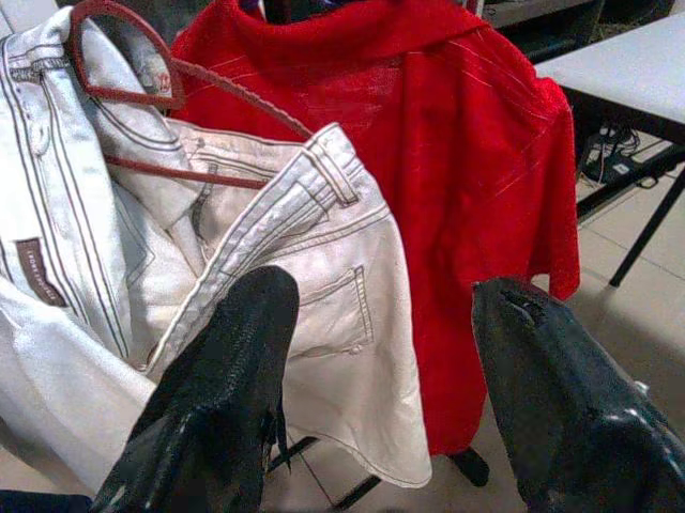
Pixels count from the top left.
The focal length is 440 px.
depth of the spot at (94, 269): 27.7 cm
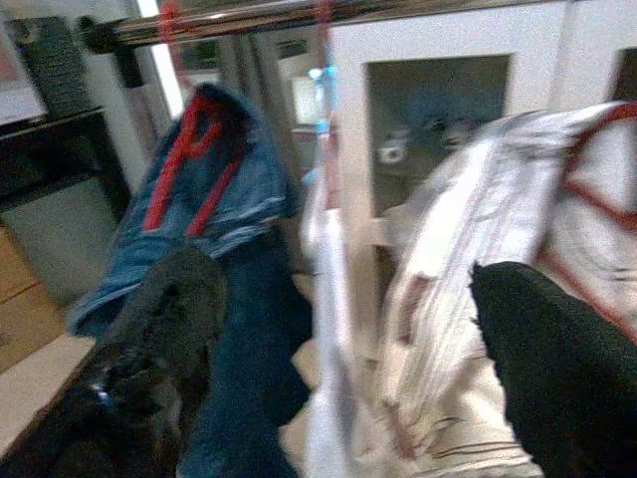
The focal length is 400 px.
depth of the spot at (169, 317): 7.1 cm
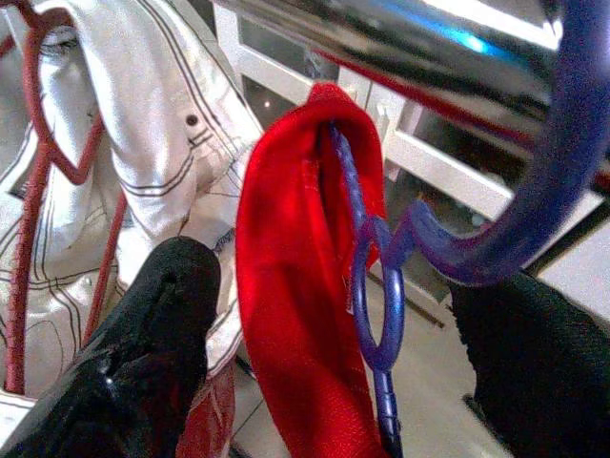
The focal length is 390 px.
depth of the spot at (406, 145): 68.6 cm
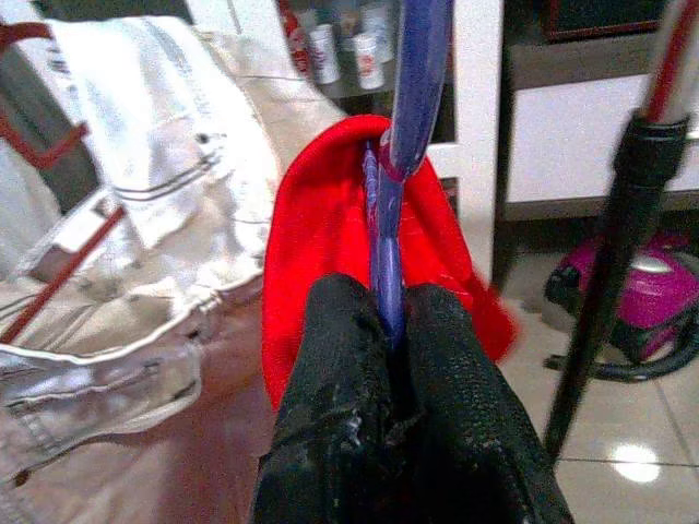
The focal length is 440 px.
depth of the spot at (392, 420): 6.4 cm
